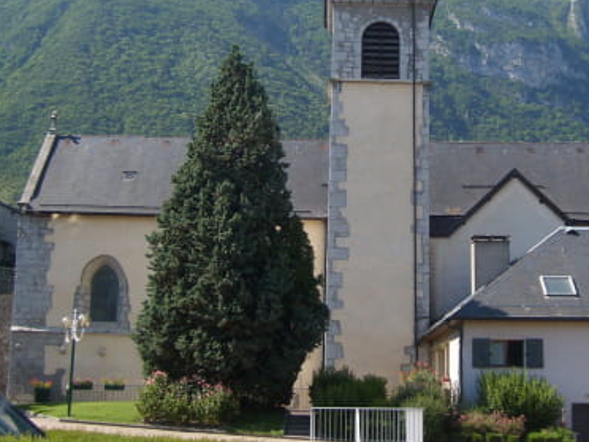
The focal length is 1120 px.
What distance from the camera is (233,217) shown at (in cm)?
3251

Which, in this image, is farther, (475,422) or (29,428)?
(475,422)

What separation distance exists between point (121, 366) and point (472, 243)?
13.5m

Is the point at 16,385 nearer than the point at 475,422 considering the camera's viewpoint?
No

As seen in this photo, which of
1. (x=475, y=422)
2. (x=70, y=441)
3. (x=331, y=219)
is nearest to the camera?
(x=70, y=441)

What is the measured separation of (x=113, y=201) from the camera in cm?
4188

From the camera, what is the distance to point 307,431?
97.9ft

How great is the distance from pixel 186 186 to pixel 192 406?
22.6ft

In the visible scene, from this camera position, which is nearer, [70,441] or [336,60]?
[70,441]

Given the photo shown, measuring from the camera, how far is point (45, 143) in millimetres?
44677

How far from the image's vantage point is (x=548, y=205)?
38110 millimetres

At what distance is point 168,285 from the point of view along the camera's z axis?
109ft

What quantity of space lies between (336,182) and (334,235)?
176cm

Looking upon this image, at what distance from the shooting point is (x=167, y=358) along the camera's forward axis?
32446mm

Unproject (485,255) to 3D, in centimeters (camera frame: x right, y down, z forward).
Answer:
(606, 111, 3537)

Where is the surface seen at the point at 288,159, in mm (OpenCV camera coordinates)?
(-215, -2419, 43781)

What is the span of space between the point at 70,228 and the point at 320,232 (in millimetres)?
9140

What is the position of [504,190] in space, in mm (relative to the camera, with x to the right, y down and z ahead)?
(7230, -1027, 38203)

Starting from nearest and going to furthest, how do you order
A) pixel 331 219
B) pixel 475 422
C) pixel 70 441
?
1. pixel 70 441
2. pixel 475 422
3. pixel 331 219

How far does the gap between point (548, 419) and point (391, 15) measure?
14.9 metres

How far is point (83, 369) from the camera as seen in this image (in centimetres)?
4042

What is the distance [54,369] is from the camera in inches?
1586

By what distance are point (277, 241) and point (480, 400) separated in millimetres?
7504
